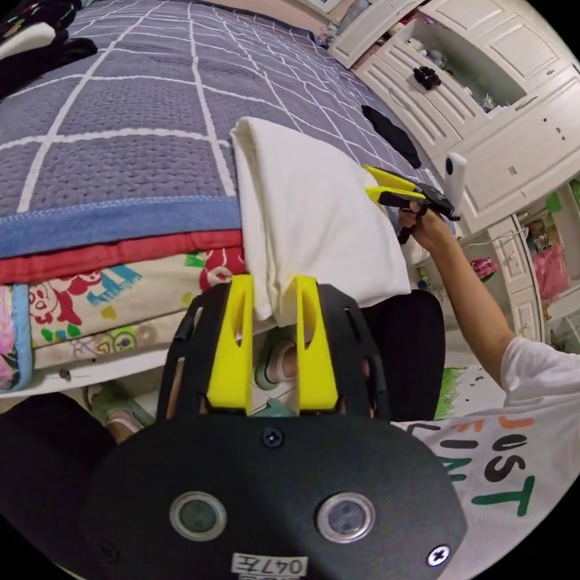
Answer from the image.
The distance from the camera to pixel (171, 180) is 17.0 cm.
From the camera, pixel (272, 391) is more distant than pixel (315, 183) by 55.8 cm.
Measured from the camera, pixel (221, 216) is 19.1 cm away.
In camera coordinates, pixel (333, 180) has a depth of 27.3 cm.
